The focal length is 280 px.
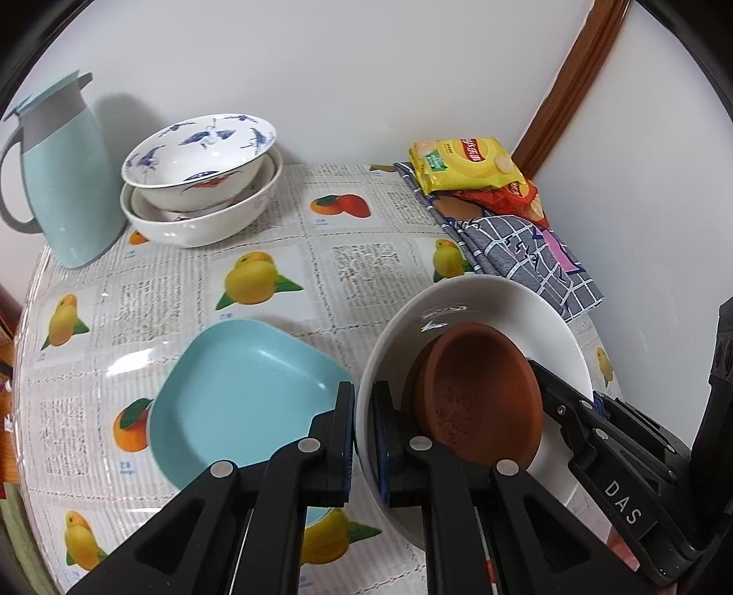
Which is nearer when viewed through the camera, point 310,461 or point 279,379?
point 310,461

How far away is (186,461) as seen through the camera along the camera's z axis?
6.01 inches

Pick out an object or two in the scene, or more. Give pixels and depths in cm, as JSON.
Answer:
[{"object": "brown dish", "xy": [481, 389], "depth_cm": 12.7}, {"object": "white bowl", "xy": [485, 302], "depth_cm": 12.6}, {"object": "blue plate", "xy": [238, 393], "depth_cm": 19.8}]

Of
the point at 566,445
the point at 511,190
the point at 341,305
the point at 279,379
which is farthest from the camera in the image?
the point at 511,190

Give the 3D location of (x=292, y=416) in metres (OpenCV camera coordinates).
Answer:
(-0.054, 0.077, 0.206)

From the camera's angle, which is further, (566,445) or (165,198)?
(165,198)

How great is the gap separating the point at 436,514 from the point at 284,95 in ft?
1.469

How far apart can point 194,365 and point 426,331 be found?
169mm

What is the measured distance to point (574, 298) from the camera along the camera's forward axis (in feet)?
1.221

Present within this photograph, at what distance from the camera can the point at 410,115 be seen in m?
0.388

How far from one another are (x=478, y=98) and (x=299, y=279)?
484 mm

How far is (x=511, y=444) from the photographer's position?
0.108m

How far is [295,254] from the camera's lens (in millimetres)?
293

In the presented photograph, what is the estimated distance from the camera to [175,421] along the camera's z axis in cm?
16.3

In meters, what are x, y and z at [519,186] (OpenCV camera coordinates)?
(0.296, -0.249, 0.427)

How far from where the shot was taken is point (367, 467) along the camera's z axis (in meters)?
0.082

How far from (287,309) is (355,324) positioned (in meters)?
0.066

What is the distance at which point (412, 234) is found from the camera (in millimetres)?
355
